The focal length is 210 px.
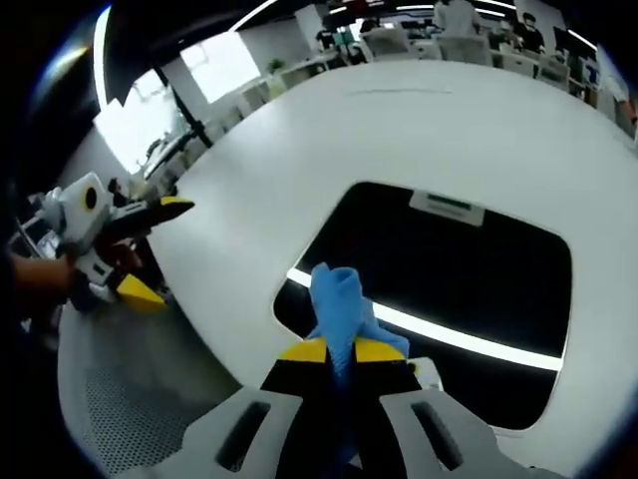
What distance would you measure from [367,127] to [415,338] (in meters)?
0.309

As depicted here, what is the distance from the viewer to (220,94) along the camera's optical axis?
10.963 ft

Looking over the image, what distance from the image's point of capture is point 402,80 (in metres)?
0.436

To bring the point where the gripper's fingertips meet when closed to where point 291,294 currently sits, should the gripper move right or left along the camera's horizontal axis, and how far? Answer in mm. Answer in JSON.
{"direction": "left", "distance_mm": 42}

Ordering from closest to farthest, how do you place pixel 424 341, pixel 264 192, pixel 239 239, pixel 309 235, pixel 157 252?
pixel 424 341 < pixel 309 235 < pixel 239 239 < pixel 264 192 < pixel 157 252

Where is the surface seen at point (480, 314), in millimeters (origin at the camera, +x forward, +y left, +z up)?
(106, -100, -46)

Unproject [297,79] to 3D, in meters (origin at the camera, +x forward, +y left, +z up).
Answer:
(3.010, 0.581, 3.063)

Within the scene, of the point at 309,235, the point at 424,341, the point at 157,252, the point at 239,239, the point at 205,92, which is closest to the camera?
the point at 424,341

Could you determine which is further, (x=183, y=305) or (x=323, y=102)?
(x=323, y=102)

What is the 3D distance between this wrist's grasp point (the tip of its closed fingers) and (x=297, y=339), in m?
0.043

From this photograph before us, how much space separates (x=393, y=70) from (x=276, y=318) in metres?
0.839

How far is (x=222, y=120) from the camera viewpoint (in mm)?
3611

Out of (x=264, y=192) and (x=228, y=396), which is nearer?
(x=228, y=396)

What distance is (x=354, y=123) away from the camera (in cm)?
32.3

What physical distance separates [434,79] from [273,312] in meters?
0.659

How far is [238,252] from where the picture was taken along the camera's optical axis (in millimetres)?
227

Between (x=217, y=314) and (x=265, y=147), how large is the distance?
33.9 cm

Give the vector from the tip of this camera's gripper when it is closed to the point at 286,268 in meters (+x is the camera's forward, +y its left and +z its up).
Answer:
(0.062, 0.050, 0.033)

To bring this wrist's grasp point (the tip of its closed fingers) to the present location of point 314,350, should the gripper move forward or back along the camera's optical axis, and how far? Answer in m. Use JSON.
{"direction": "back", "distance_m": 0.041}

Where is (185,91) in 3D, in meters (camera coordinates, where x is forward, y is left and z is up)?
(2.816, 3.064, 3.277)

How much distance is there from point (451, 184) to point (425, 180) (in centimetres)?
2.8

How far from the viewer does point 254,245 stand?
223 millimetres

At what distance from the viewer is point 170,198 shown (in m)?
0.215

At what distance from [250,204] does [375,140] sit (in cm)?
19.7

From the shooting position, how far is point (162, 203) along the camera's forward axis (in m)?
0.205

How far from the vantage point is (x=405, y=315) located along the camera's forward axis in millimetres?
127

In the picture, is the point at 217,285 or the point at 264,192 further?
the point at 264,192
